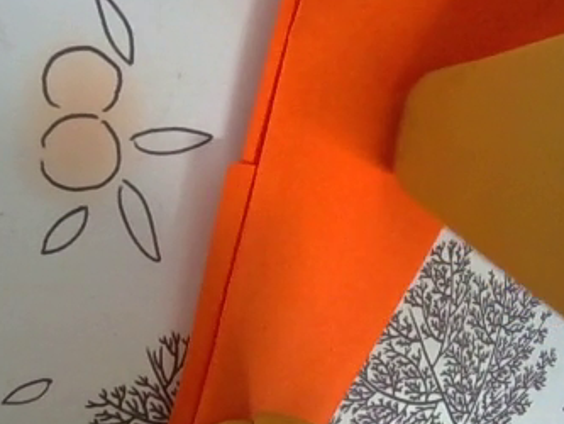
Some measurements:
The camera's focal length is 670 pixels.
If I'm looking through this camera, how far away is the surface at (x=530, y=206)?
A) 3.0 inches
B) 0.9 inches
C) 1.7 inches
A
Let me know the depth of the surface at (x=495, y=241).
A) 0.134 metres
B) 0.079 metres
B
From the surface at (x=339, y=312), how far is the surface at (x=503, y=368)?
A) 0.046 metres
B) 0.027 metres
A
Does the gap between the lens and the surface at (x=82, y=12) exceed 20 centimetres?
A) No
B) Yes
A
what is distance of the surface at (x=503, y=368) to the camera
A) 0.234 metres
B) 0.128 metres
B
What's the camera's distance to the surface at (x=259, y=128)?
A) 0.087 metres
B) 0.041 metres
A
